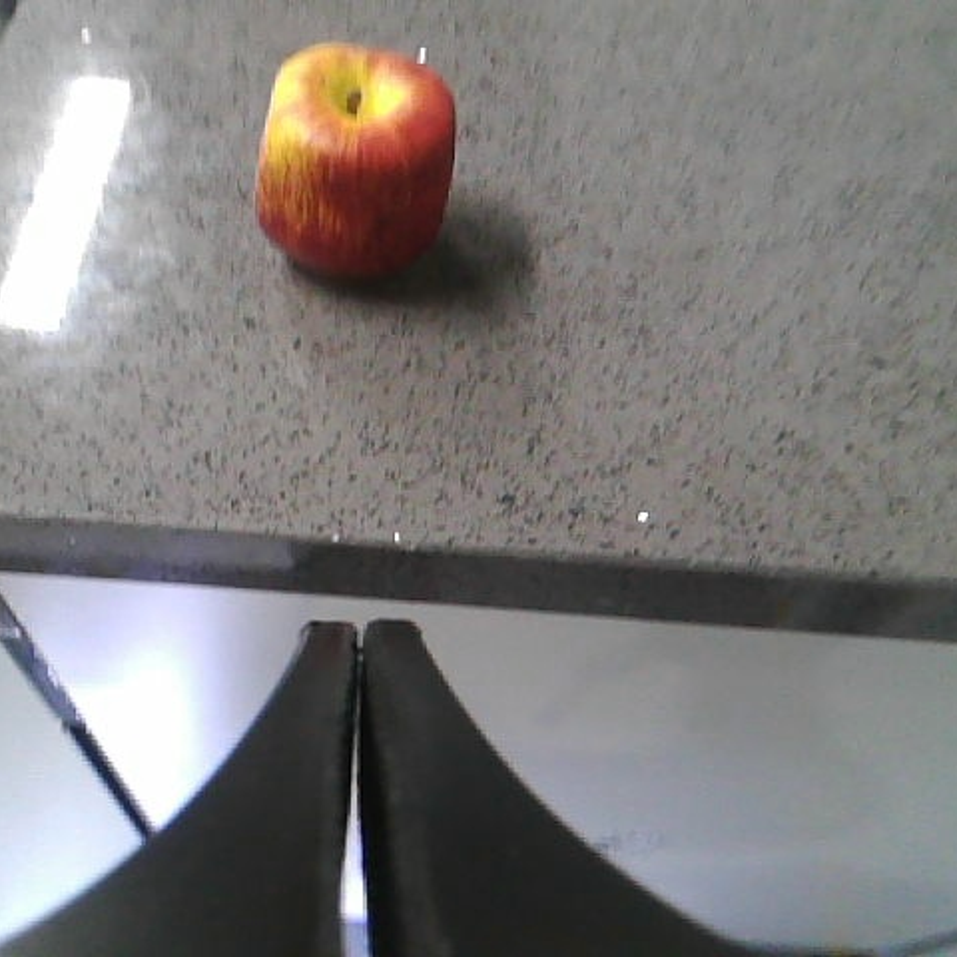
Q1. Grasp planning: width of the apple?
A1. 59 mm.

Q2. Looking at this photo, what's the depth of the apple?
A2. 292 mm.

